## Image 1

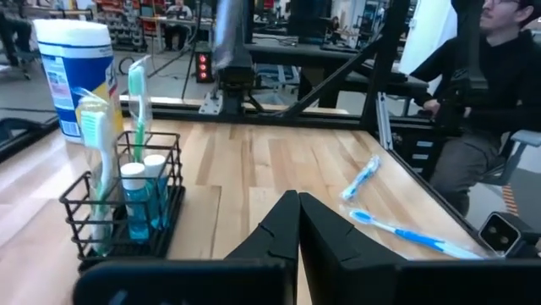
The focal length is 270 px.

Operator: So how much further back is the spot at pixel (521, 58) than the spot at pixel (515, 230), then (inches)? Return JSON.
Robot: {"estimate_in": 29.8}
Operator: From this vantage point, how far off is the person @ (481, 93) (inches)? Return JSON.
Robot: {"estimate_in": 25.3}
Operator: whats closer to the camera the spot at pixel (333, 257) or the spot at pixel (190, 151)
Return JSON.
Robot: {"estimate": "spot at pixel (333, 257)"}
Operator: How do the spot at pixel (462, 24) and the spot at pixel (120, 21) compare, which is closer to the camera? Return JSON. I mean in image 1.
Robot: {"estimate": "spot at pixel (462, 24)"}
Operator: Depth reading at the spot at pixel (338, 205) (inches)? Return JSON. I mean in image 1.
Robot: {"estimate_in": 16.5}
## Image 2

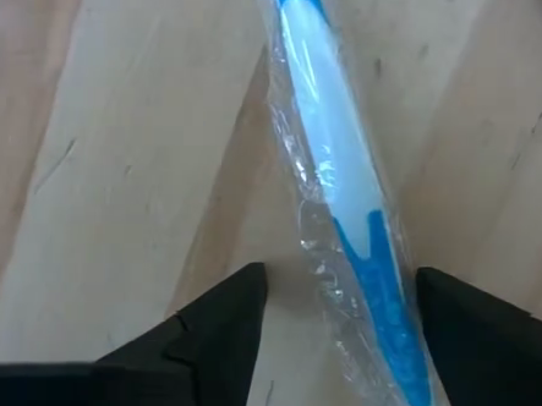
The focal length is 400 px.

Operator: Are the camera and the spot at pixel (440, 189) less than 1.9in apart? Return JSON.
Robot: {"estimate": false}
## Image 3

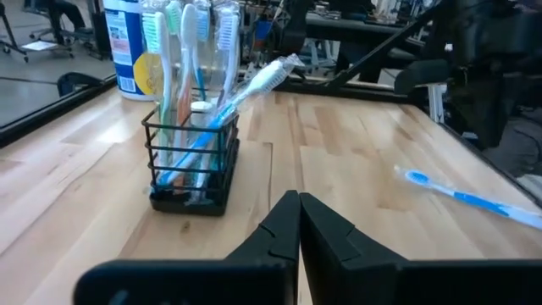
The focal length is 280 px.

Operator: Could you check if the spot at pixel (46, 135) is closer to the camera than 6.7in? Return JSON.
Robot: {"estimate": false}
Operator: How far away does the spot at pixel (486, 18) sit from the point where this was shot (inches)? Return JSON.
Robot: {"estimate_in": 11.2}
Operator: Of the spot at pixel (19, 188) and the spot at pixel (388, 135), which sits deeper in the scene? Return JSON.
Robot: {"estimate": "spot at pixel (388, 135)"}
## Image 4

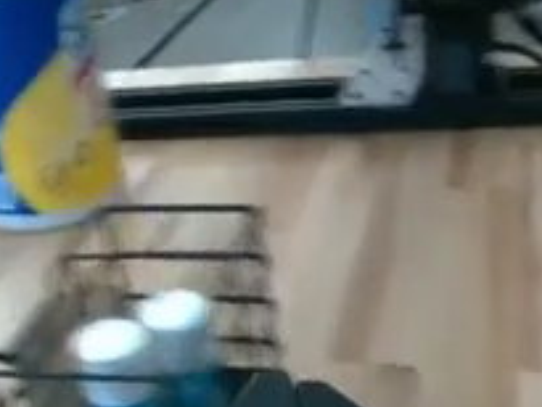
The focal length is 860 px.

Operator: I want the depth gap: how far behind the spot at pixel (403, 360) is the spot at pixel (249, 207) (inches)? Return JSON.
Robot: {"estimate_in": 4.9}
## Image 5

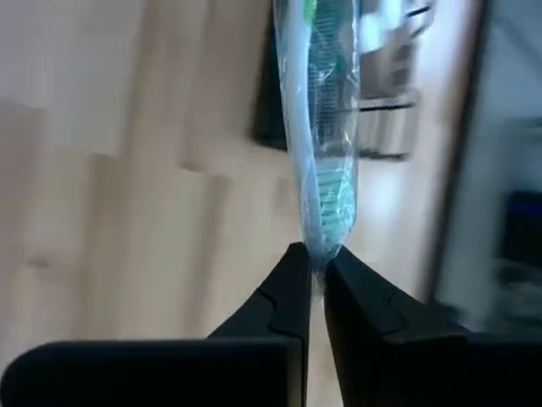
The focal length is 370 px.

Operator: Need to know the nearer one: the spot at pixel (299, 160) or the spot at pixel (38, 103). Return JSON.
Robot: {"estimate": "spot at pixel (299, 160)"}
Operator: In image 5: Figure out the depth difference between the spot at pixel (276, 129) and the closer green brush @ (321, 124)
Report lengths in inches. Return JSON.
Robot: {"estimate_in": 8.5}
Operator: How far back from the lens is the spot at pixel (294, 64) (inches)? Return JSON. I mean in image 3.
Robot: {"estimate_in": 8.4}
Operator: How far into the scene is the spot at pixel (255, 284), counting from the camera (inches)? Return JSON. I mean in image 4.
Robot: {"estimate_in": 19.2}
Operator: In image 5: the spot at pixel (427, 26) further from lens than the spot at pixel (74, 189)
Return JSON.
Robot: {"estimate": true}
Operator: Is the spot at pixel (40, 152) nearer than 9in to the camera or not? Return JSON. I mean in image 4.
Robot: {"estimate": false}
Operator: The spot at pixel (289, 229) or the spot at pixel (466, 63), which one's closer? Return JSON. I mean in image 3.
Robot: {"estimate": "spot at pixel (289, 229)"}
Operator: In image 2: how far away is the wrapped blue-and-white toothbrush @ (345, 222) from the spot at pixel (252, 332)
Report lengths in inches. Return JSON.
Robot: {"estimate_in": 1.4}
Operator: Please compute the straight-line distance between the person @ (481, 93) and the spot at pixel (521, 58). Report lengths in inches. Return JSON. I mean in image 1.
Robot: {"estimate_in": 28.0}
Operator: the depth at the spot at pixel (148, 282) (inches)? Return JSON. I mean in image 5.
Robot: {"estimate_in": 11.3}
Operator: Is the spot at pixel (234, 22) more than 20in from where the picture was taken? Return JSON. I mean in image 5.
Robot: {"estimate": false}
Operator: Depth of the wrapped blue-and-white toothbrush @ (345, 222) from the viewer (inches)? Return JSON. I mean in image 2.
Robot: {"estimate_in": 3.4}
